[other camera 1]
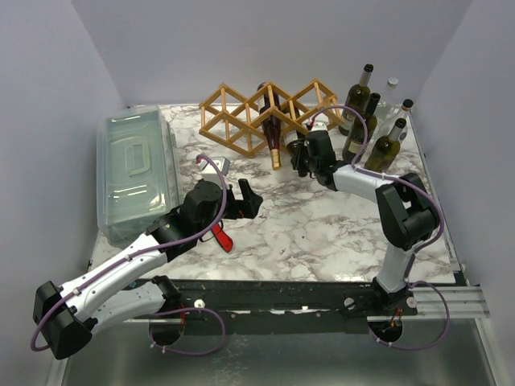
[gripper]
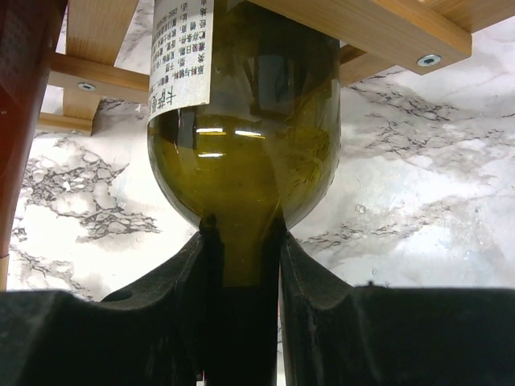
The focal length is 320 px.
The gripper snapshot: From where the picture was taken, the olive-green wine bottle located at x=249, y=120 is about 9.4 cm away.
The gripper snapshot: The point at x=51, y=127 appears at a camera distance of 22.4 cm.
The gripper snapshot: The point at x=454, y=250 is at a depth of 18.5 cm.
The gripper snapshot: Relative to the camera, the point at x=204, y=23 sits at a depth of 9.2 cm.
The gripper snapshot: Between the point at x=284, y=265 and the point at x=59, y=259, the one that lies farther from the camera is the point at x=59, y=259.
